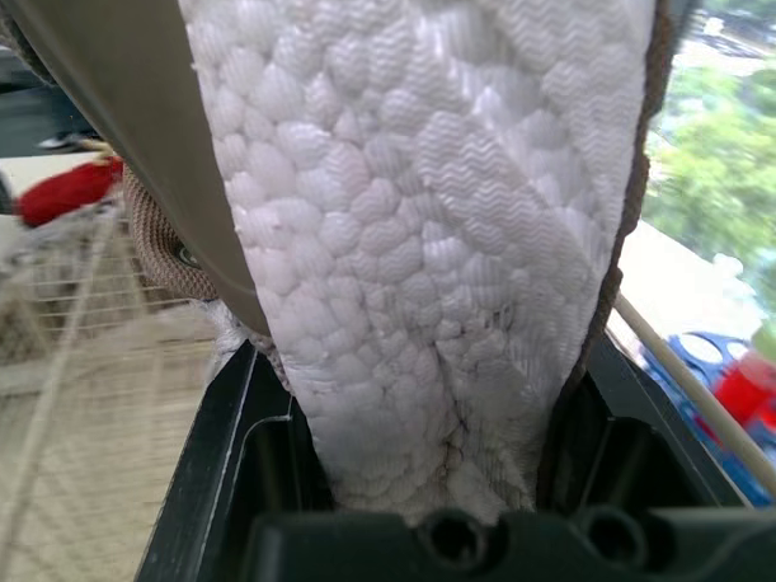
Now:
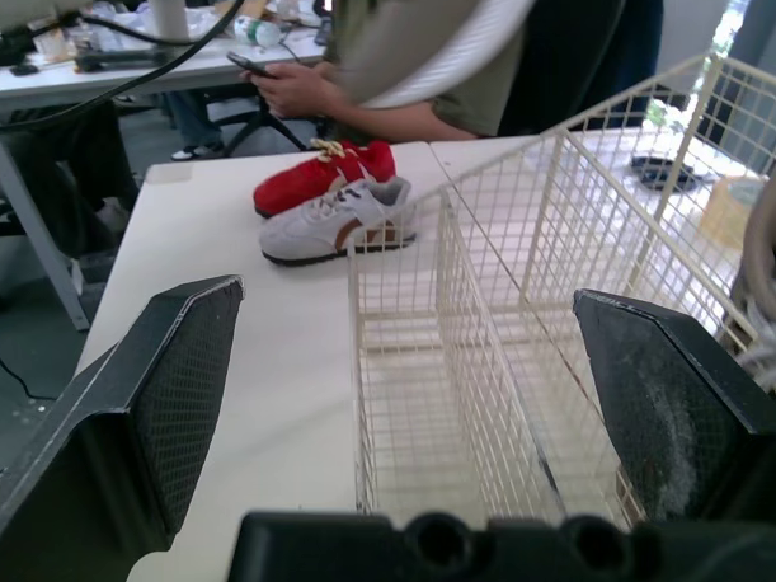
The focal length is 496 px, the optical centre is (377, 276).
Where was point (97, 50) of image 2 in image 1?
out of view
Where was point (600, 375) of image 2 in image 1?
on the gripper
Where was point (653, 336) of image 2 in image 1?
on the gripper
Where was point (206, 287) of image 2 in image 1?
on the gripper
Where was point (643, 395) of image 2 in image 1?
on the gripper
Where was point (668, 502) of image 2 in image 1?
on the gripper
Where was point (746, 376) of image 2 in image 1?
on the gripper
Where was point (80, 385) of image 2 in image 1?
on the gripper
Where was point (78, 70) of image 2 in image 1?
out of view
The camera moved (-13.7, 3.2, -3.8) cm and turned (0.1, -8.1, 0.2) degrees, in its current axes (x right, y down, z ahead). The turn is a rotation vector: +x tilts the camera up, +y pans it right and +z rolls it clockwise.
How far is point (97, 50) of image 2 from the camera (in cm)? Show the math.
Same point in image 1: out of view, so can't triangulate
Depth by eye ≈ 103.7 cm
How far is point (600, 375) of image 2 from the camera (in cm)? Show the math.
Same point in image 1: it moves with the camera, so can't triangulate
Depth by eye ≈ 9.3 cm
